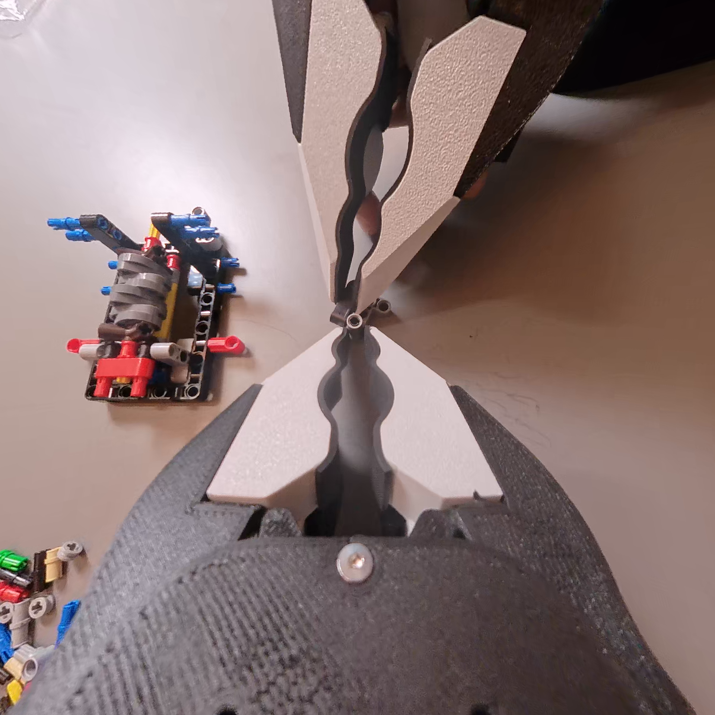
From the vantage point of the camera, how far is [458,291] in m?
0.161

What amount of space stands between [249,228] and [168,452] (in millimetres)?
128

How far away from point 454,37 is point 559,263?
0.119 metres

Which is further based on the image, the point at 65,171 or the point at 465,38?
the point at 65,171

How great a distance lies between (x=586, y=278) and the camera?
15.9 centimetres

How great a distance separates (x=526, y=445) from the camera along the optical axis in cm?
14.0

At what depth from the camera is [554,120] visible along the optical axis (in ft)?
0.611

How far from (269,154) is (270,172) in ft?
0.046

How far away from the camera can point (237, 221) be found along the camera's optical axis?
0.178 metres

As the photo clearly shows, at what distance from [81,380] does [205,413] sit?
7.0 centimetres

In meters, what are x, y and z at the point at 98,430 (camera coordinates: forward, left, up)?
(0.149, 0.129, -0.036)

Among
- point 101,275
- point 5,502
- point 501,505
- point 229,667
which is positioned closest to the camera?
point 229,667

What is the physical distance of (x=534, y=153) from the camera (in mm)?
181

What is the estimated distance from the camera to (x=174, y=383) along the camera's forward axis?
14.6 centimetres

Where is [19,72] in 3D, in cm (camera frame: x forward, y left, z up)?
(21.6, 24.3, 20.5)

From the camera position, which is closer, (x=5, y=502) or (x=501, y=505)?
(x=501, y=505)

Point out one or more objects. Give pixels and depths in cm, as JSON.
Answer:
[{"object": "small grey connector", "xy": [355, 320], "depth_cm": 14.4}]

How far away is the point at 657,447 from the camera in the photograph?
0.450ft
